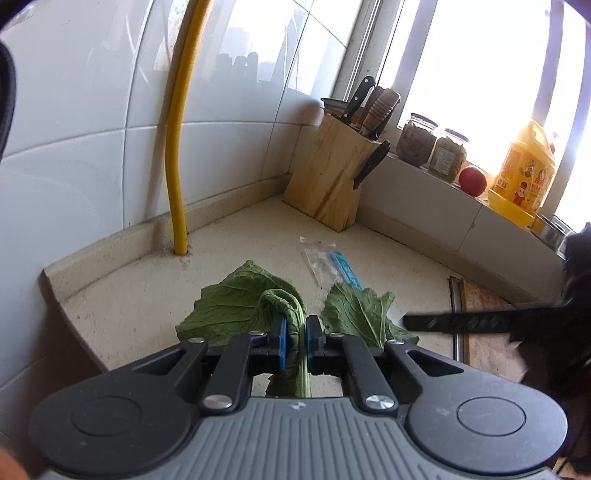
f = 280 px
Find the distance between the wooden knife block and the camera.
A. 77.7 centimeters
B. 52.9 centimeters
B
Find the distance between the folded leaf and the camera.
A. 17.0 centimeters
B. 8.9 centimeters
A
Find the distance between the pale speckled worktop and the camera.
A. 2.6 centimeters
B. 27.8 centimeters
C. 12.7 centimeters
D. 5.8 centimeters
B
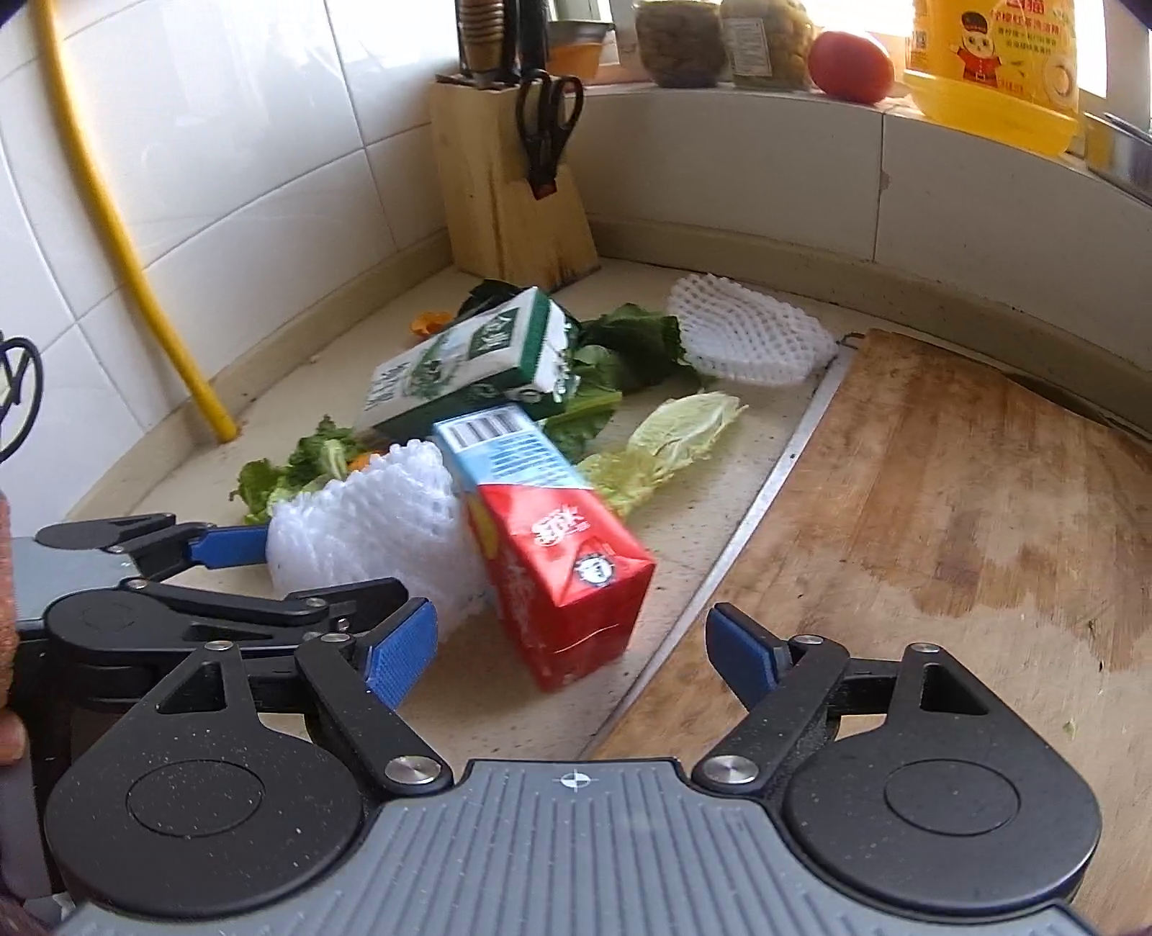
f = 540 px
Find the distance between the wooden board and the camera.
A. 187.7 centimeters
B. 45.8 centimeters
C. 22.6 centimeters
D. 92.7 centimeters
C
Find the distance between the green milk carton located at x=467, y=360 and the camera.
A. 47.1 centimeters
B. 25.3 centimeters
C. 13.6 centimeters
B
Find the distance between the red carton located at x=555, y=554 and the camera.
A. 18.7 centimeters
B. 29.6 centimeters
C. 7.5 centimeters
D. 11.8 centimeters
A
